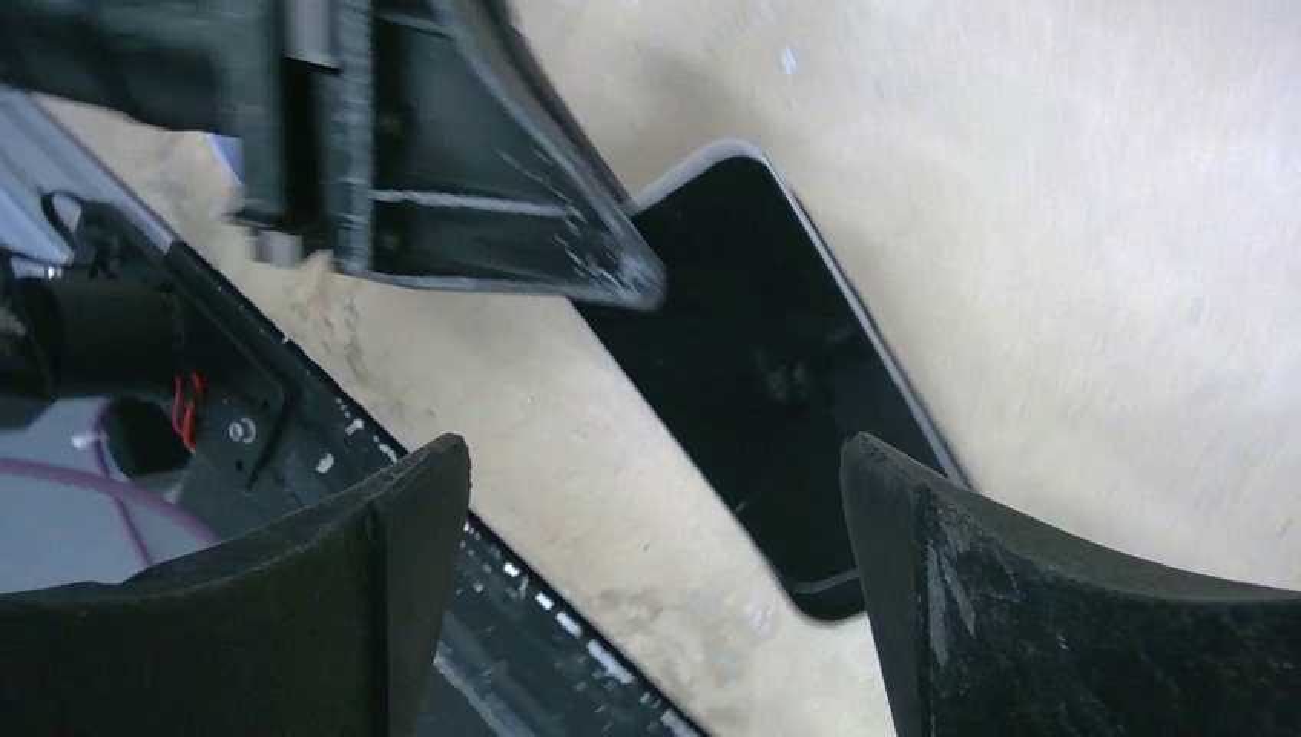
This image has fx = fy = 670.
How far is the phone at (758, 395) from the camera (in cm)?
20.7
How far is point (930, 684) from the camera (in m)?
0.101
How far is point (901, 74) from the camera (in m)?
0.222
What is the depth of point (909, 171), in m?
0.223
